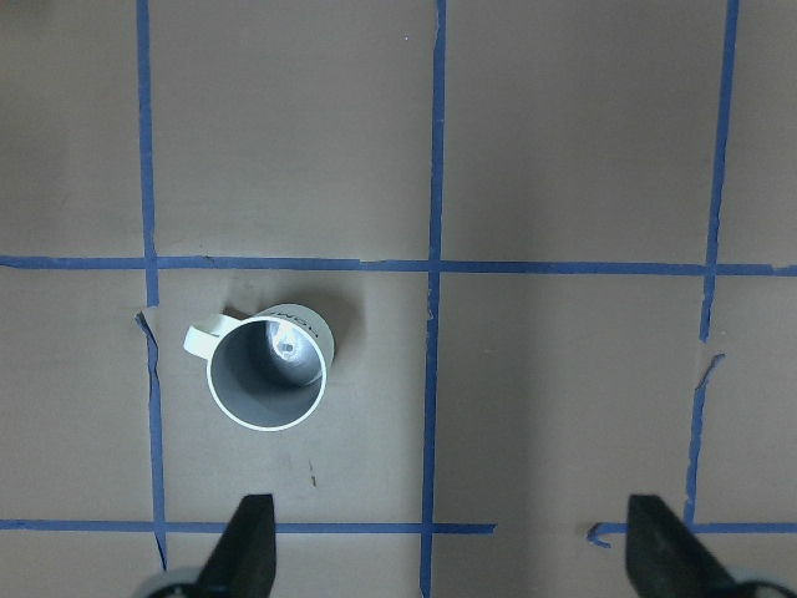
What lateral offset do the fingertips have to make up to be aligned with the cup at (268, 371), in centimeters? left by 12.9
In the approach direction, what's the distance between the fingertips and the cup at (268, 371), in centimeters? Leave out the unit. 34.1
